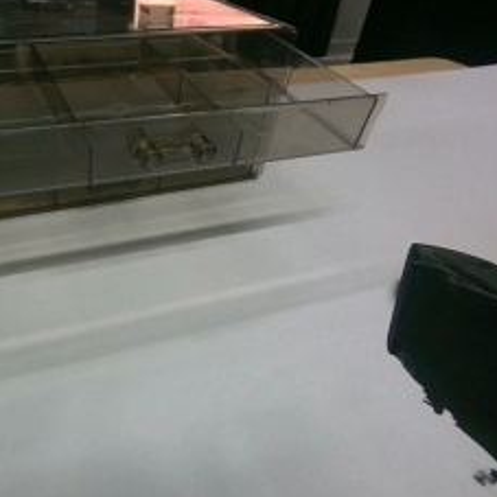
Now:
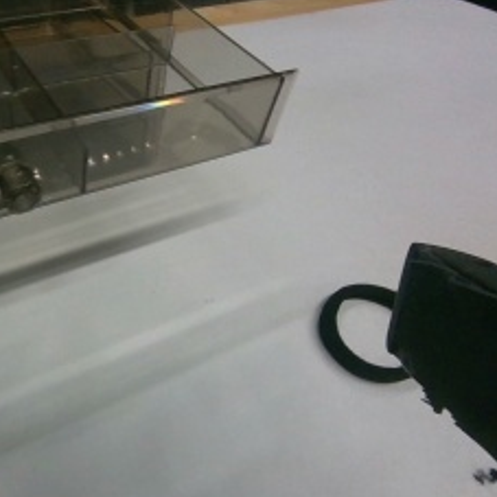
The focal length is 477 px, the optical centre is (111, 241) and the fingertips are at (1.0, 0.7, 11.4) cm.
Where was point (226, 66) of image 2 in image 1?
[329, 94]
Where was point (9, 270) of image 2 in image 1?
[154, 235]
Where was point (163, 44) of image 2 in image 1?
[279, 81]
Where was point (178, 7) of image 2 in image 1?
[295, 53]
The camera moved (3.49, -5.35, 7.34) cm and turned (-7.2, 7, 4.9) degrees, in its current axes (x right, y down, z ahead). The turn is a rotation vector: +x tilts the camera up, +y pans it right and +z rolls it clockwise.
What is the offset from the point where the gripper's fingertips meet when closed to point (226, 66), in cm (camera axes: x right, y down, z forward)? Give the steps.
Same point in image 1: (329, 94)
Lens distortion: small
Corrected for the turn = (329, 94) rotated by (7.2, -7, -4.9) degrees = (255, 18)
Disparity in y = 18 - 66 = -48 px
Pixels from centre = 18 - 241 = -223 px
Depth = (focal length * move down - pixels from centre * move ahead) / disparity = (477 * (-5.35) - (-223) * 7.34) / (-48) = (-2551.95 - (-1636.82)) / (-48) = -915.13 / (-48) = 19.1 cm
Right of the camera = (x - centre x) * depth / focal length = (226 - 111) * 19.1 / 477 = 4.6 cm
Down from the camera = (y - centre y) * depth / focal length = (66 - 241) * 19.1 / 477 = -7.0 cm
Offset = (right, down, depth) - fingertips = (4.6, -7.0, 19.1) - (1.0, 0.7, 11.4) = (3.6, -7.7, 7.7) cm
Is that point where the fingertips would close? no
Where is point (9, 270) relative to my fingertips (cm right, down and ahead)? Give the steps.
Same point in image 1: (154, 235)
Lens distortion: small
Corrected for the turn = (154, 235) rotated by (7.2, -7, -4.9) degrees = (92, 174)
Disparity in y = 174 - 270 = -96 px
Pixels from centre = 174 - 241 = -67 px
Depth = (focal length * move down - pixels from centre * move ahead) / disparity = (477 * (-5.35) - (-67) * 7.34) / (-96) = (-2551.95 - (-491.78)) / (-96) = -2060.17 / (-96) = 21.5 cm
Right of the camera = (x - centre x) * depth / focal length = (9 - 111) * 21.5 / 477 = -4.6 cm
Down from the camera = (y - centre y) * depth / focal length = (270 - 241) * 21.5 / 477 = 1.3 cm
Offset = (right, down, depth) - fingertips = (-4.6, 1.3, 21.5) - (1.0, 0.7, 11.4) = (-5.6, 0.6, 10.1) cm
Is that point where the fingertips would close? no
